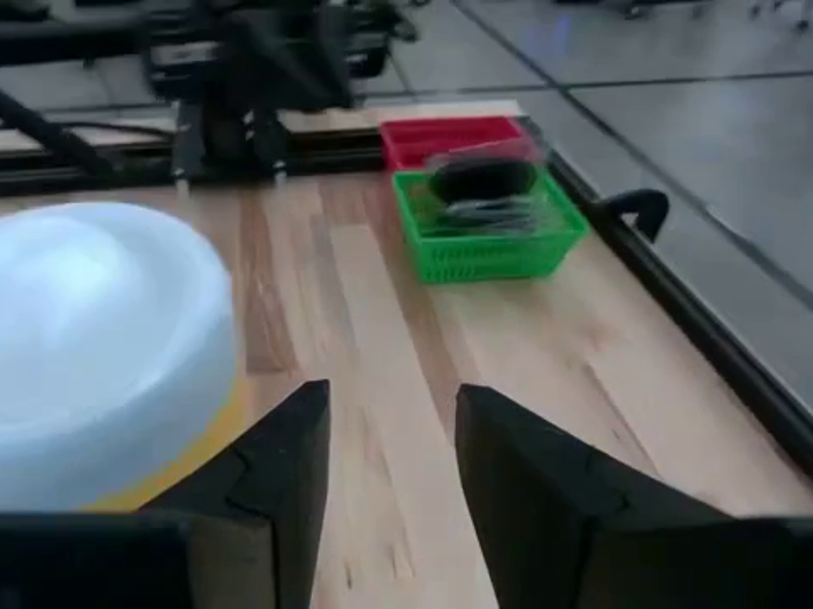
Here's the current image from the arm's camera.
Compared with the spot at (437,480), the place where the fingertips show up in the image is higher.
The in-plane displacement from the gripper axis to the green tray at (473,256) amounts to 10.2cm to the right and 7.0cm down.
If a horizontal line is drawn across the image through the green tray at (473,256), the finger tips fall below it.
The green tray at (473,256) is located 38.4cm from the end effector's fingertips.
